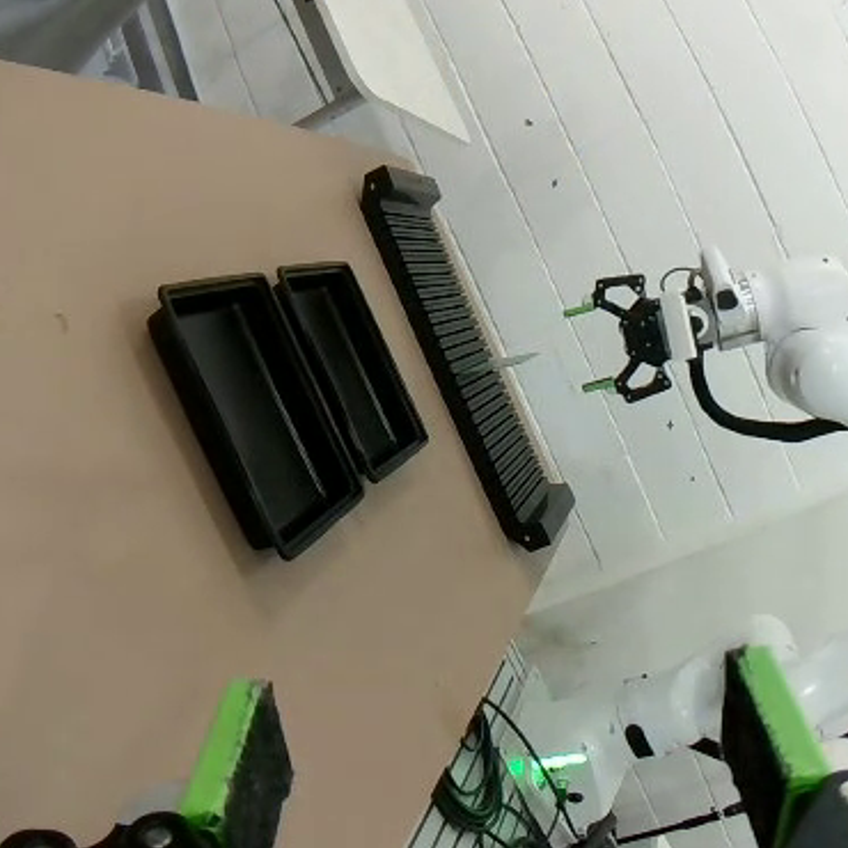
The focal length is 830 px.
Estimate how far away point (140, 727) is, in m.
0.365
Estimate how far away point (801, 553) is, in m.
2.050
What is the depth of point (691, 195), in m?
1.973
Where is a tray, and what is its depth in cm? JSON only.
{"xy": [257, 411], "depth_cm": 57.3}
